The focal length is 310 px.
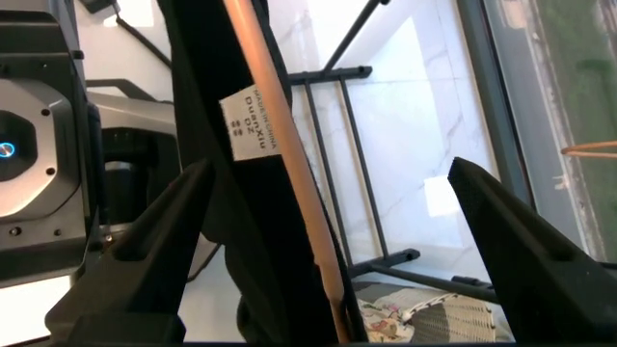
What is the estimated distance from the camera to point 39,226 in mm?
327

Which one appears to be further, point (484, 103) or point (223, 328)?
point (484, 103)

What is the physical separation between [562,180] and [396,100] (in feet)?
2.36

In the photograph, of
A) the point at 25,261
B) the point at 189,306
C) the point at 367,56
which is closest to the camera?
the point at 25,261

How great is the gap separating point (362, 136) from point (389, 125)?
14.1 cm

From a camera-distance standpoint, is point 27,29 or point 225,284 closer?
point 27,29

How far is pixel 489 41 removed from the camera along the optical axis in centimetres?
139.7

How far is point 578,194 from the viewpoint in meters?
1.16

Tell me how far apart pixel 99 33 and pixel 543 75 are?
1.66 meters

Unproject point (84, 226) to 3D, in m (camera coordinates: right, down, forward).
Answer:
(-0.248, 0.058, 0.339)

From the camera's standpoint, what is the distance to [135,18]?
112.1 centimetres

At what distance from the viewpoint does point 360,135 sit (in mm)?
1273

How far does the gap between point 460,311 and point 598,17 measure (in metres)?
1.06

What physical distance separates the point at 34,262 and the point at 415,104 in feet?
4.46

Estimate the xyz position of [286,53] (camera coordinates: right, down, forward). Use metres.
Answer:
(-0.084, -0.473, 1.212)

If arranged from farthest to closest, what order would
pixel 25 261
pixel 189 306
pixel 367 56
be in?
pixel 367 56
pixel 189 306
pixel 25 261

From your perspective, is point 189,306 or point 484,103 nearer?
point 189,306

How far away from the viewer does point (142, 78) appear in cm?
110.1

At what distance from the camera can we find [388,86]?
1.35 m

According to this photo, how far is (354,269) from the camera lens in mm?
1150

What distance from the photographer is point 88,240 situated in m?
0.34

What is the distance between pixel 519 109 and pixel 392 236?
2.529ft

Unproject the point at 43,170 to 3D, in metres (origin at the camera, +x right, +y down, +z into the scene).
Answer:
(-0.280, -0.005, 0.323)
